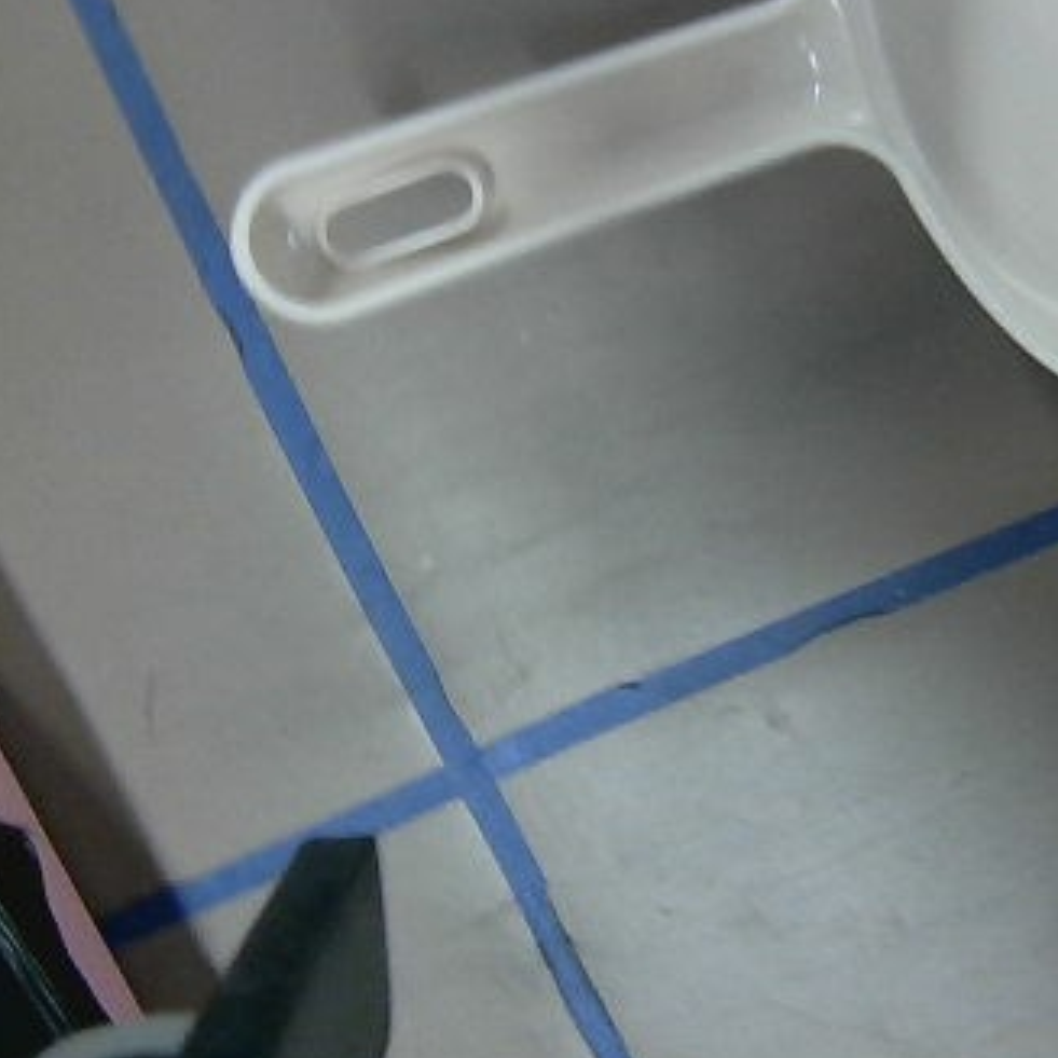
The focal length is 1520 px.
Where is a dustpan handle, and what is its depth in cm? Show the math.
Pixel: (354, 224)
Opposite edges: (519, 83), (570, 230)
Size in the image = √((570 − 519)² + (230 − 83)²) = 156 px
Actual size ≈ 3.0 cm
Depth = focal length × actual size / size in the image = 1520 × 3.0 / 156 = 29.2 cm
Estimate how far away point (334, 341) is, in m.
0.379
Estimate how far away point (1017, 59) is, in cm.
36.2
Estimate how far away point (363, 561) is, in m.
0.390
